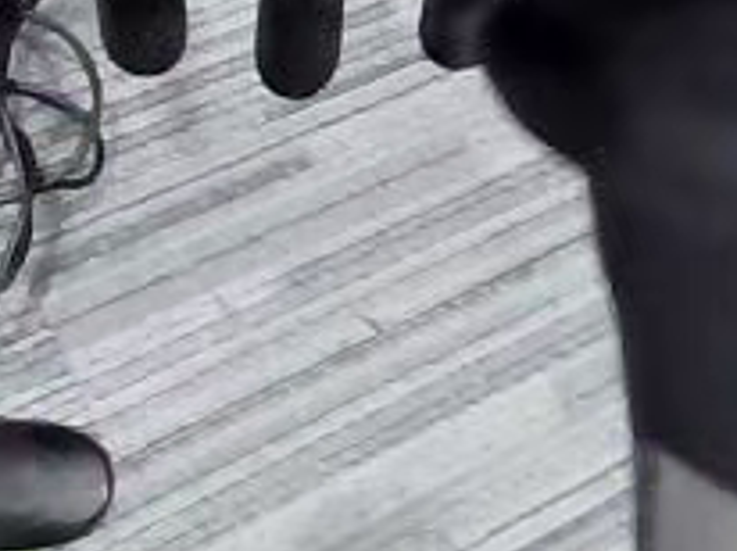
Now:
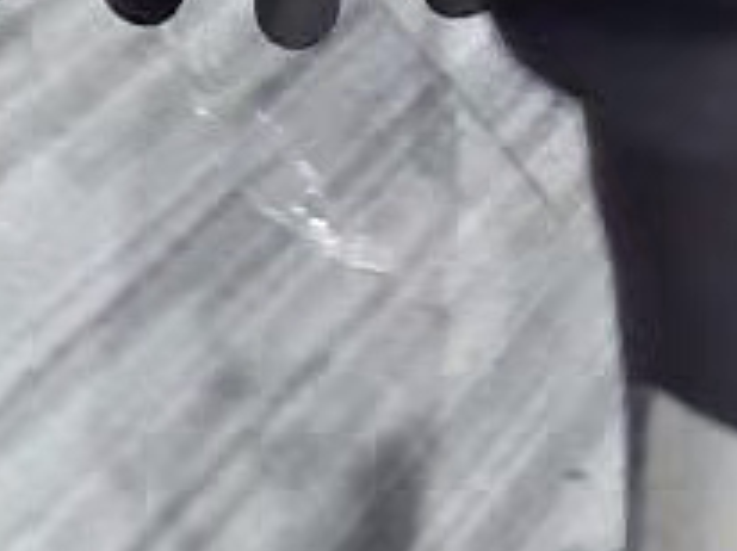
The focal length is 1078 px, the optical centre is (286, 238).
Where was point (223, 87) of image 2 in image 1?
hidden
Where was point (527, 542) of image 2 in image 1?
out of view
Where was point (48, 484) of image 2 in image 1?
out of view
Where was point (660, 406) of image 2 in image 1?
on the gripper
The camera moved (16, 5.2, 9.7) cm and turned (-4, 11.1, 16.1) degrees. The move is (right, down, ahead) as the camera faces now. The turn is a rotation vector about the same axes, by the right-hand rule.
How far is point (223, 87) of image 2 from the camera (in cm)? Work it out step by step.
Same point in image 1: hidden, so can't triangulate
Depth by eye ≈ 58.9 cm
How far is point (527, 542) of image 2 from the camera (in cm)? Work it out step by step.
Same point in image 1: out of view, so can't triangulate
Depth by eye ≈ 59.0 cm
